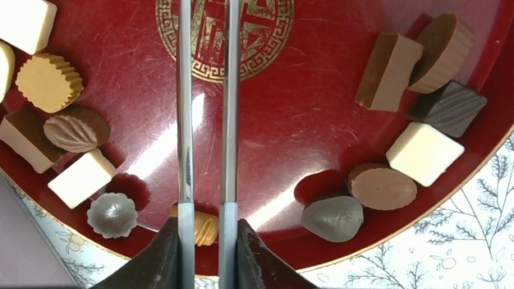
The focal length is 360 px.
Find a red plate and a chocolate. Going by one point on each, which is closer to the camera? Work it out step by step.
Red plate: at (310, 135), depth ≈ 20.2 cm
Chocolate: at (446, 108), depth ≈ 17.5 cm
Compare the depths: 17.5 < 20.2
Closer to the camera: chocolate
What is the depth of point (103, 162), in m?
0.207
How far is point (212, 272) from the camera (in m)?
0.220
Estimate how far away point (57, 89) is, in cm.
18.4
